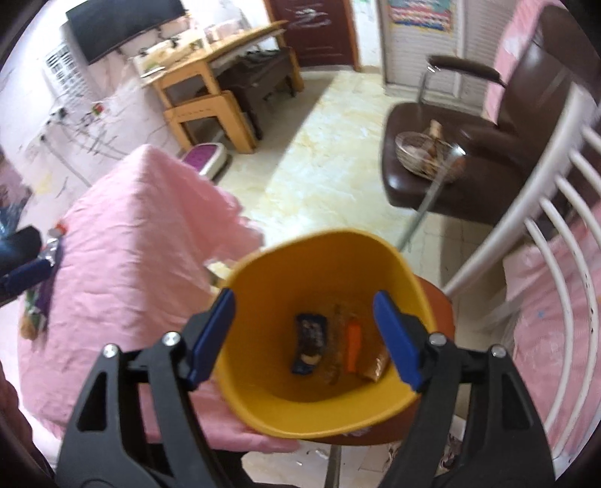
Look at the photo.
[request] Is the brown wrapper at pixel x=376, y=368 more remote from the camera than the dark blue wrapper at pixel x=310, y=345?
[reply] nope
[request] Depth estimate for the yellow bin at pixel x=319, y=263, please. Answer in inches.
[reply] Roughly 11.6 inches from the viewpoint.
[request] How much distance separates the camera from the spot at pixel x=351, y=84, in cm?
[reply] Depth: 178.6 centimetres.
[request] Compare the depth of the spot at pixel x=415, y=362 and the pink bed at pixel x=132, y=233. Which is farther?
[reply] The pink bed at pixel x=132, y=233 is the more distant one.
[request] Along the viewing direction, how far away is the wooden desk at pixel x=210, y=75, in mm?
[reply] About 982 millimetres from the camera.
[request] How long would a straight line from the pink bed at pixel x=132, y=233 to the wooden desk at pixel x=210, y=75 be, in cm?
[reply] Close to 124.8 centimetres.
